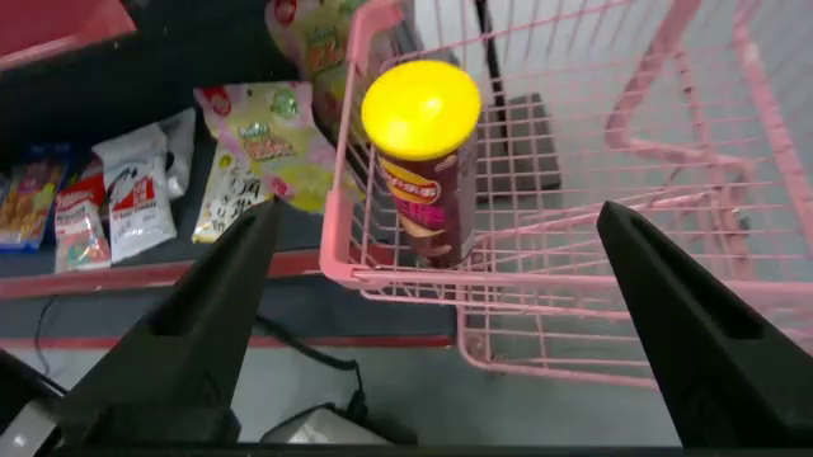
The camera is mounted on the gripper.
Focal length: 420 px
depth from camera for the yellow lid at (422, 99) Approximately 25.0 centimeters.
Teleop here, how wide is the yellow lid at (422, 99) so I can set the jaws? Close to 7.0 centimeters.
